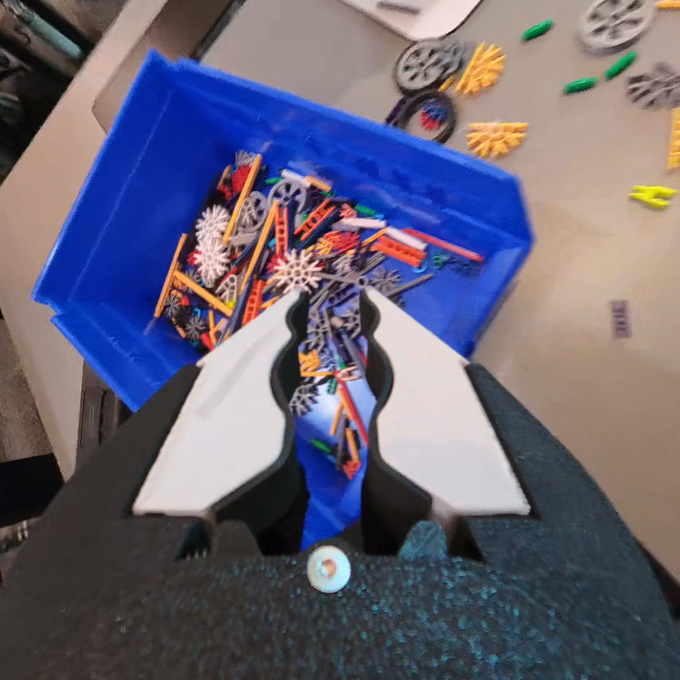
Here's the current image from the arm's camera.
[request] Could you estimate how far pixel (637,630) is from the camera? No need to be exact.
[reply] 5 centimeters or so.
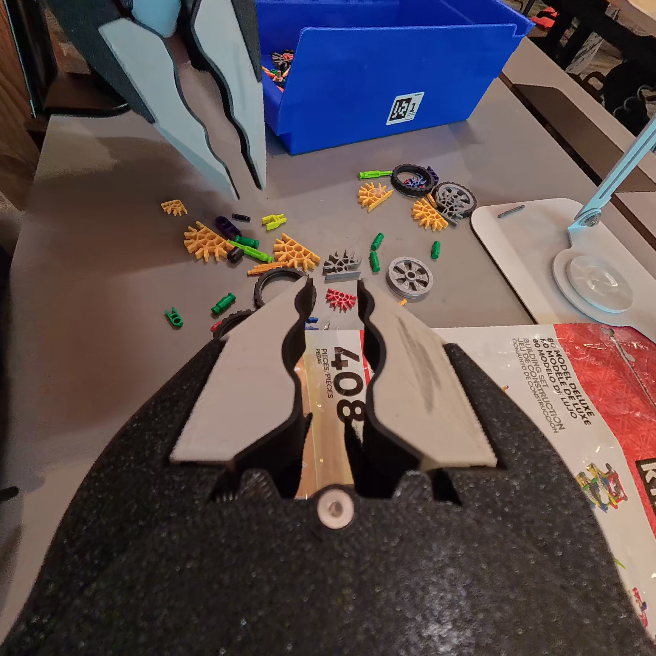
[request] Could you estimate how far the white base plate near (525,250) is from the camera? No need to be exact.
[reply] 29 centimeters or so.
